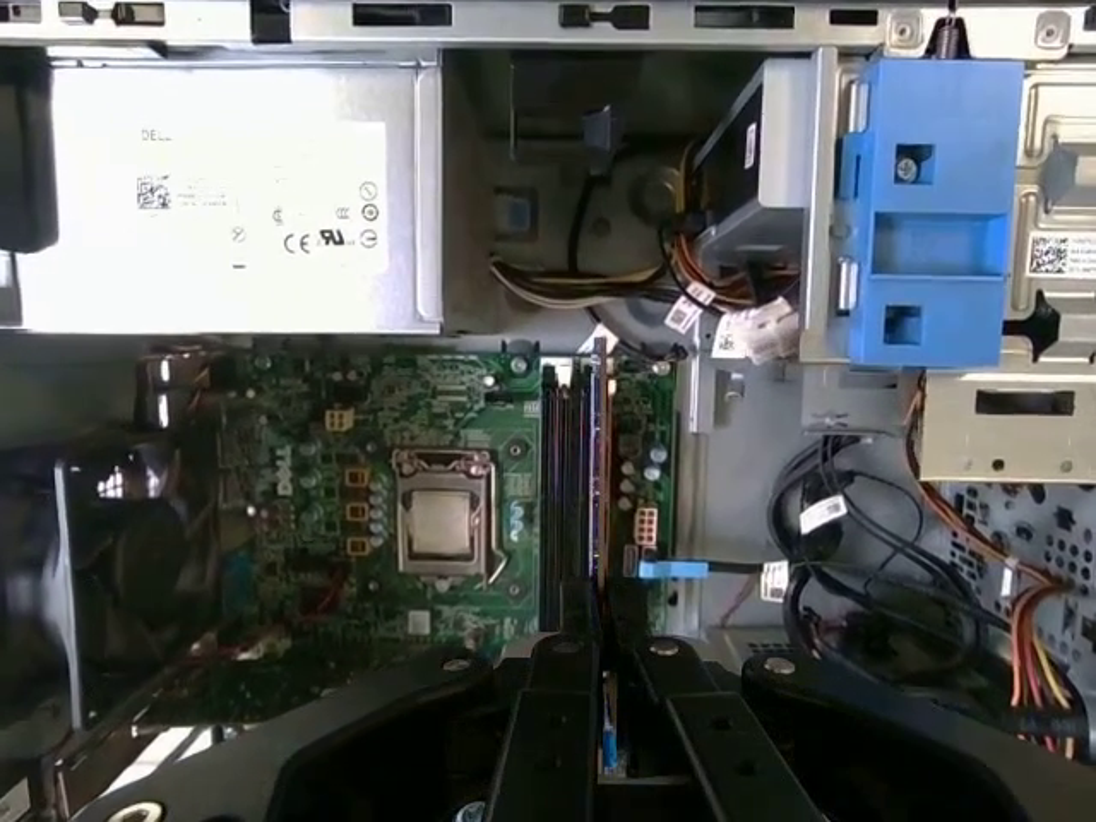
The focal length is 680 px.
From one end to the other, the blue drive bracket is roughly 81 mm.
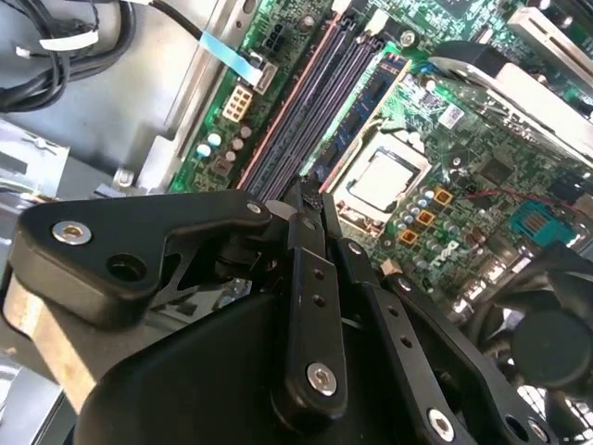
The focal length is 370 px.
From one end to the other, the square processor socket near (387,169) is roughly 66 mm.
